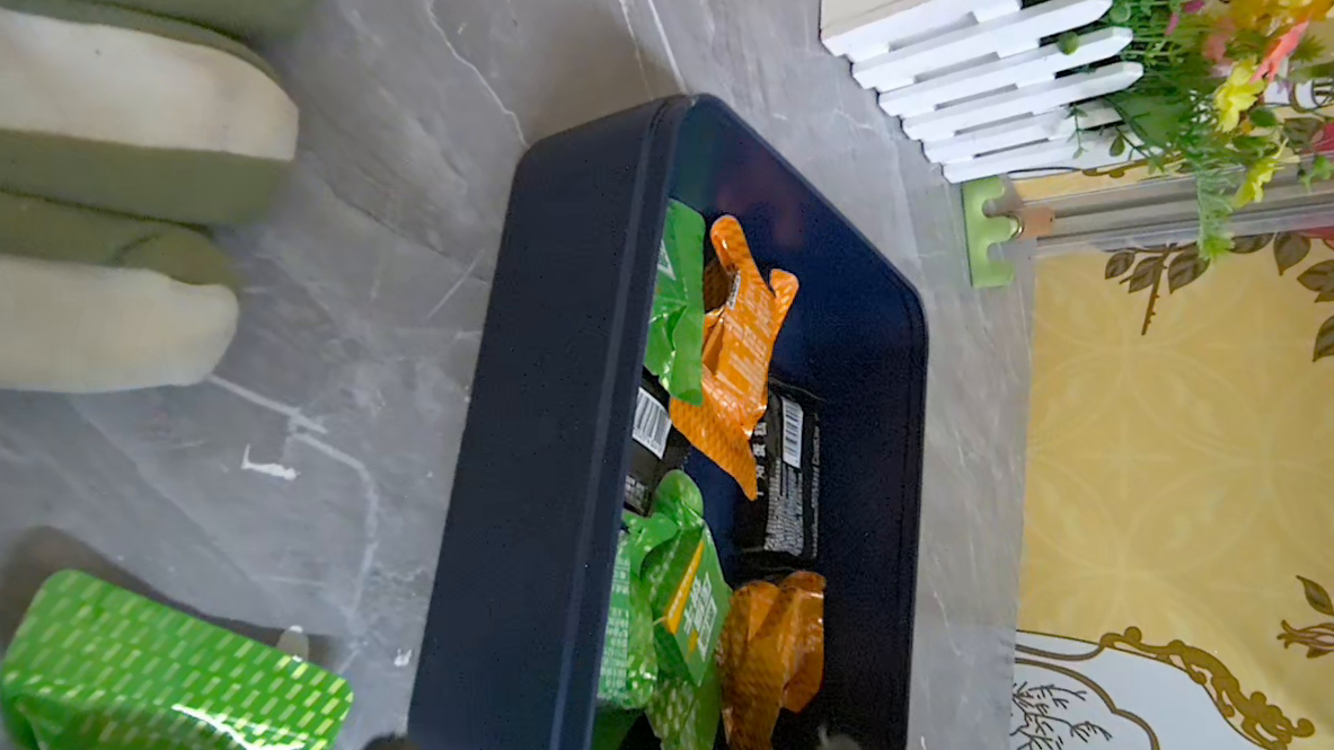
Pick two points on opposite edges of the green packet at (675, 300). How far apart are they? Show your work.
Real span ≈ 6.1 cm
Edge pixels: (672, 397), (680, 204)
Apparent span = sqrt((680 - 672)^2 + (397 - 204)^2) = 193 px
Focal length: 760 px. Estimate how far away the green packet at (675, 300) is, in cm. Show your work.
Distance from the camera = focal length * real span / apparent span = 760 * 6.1 / 193 = 24.0 cm
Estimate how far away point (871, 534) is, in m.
0.306
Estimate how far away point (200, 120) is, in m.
0.152
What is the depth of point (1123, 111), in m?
0.404
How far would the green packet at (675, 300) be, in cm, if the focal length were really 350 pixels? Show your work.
Distance from the camera = focal length * real span / apparent span = 350 * 6.1 / 193 = 11.1 cm
